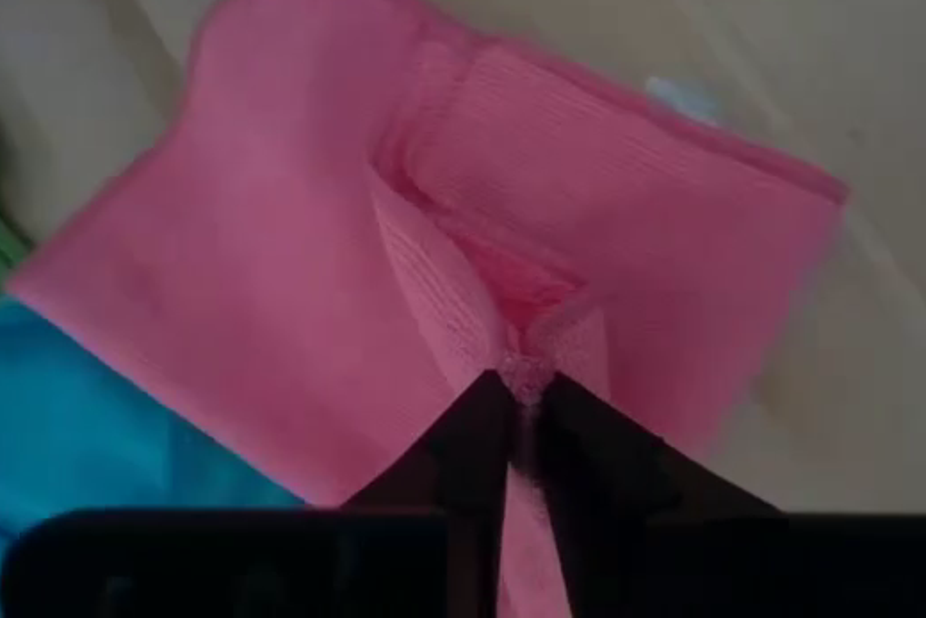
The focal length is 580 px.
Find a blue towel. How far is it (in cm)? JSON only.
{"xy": [41, 440], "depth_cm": 17.3}
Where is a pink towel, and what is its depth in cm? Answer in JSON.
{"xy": [414, 214], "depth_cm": 14.9}
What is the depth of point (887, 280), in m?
0.144
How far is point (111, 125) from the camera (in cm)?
19.9
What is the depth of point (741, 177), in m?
0.140
